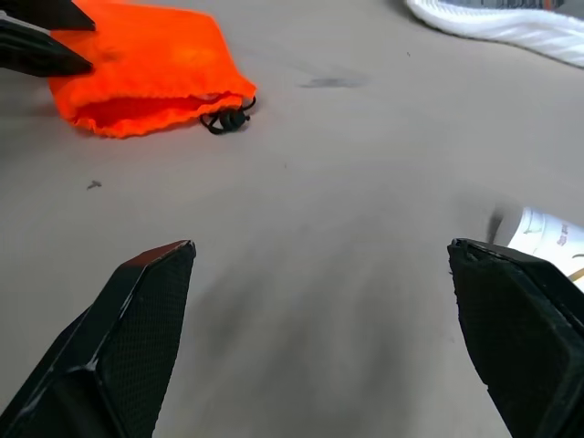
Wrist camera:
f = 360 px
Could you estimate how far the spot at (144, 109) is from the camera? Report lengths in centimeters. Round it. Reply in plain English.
Roughly 25 cm.
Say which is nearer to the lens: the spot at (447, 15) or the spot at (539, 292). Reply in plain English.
The spot at (539, 292), I think.
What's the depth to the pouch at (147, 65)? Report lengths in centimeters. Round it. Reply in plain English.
The camera is 25 cm from the pouch at (147, 65).
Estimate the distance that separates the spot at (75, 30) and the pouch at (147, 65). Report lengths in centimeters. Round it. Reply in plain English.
Approximately 7 cm.
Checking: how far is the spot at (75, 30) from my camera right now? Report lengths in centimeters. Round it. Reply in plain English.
Depth: 27 cm.
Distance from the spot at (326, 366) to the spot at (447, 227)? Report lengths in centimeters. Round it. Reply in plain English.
That's roughly 12 cm.
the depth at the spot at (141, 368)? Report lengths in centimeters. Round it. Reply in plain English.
Estimated at 7 cm.
